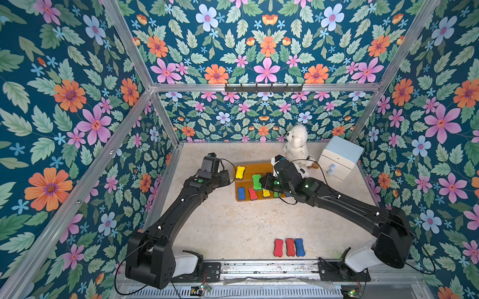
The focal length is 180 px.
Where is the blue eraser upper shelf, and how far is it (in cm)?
(300, 251), 78.8 cm
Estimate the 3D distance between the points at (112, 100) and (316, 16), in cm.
88.1
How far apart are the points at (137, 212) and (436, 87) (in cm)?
137.1
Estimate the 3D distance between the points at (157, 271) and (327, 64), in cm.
102.2
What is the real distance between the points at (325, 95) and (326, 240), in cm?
74.8
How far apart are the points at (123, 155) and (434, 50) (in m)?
1.317
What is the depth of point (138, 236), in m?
0.420
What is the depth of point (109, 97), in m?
0.720
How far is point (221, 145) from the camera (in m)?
1.219
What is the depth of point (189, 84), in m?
0.957
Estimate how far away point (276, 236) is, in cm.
85.1
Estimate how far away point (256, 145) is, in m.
1.215
